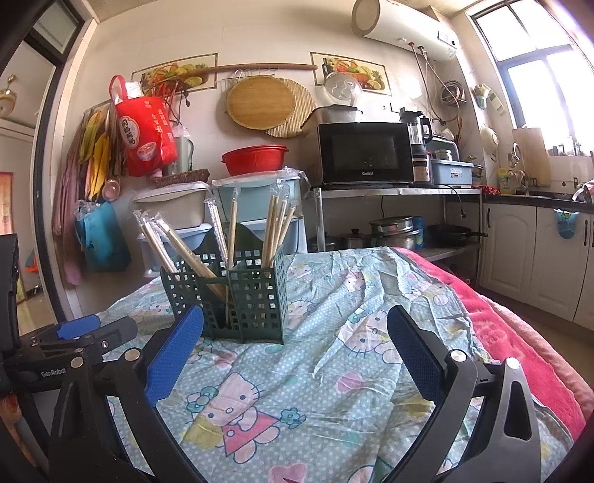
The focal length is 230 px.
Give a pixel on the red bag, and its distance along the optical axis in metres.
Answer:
(147, 139), 0.797 metres

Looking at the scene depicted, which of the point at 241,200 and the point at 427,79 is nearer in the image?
the point at 241,200

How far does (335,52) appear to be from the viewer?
1.118m

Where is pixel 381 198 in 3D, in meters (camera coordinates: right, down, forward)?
(0.531, -0.282, 1.322)

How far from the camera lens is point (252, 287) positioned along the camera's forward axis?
27.5cm

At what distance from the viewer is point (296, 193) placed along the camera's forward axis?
891 millimetres

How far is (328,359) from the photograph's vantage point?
23.9 centimetres

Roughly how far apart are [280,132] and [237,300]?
106.8 centimetres

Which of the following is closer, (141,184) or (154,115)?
(154,115)

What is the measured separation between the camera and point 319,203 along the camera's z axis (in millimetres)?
846

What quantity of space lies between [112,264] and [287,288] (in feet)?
3.450

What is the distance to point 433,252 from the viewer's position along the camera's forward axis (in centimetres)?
107.6

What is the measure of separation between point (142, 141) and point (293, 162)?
2.574 feet

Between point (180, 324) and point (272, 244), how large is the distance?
0.185 meters

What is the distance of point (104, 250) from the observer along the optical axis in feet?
2.755

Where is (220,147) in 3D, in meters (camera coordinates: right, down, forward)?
(-0.391, -0.508, 1.080)

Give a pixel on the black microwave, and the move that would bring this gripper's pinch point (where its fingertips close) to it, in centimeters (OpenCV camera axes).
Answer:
[365,154], offset (27.9, -39.1, 69.9)

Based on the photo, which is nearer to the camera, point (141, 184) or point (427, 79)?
point (141, 184)

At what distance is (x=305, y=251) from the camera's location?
964 mm
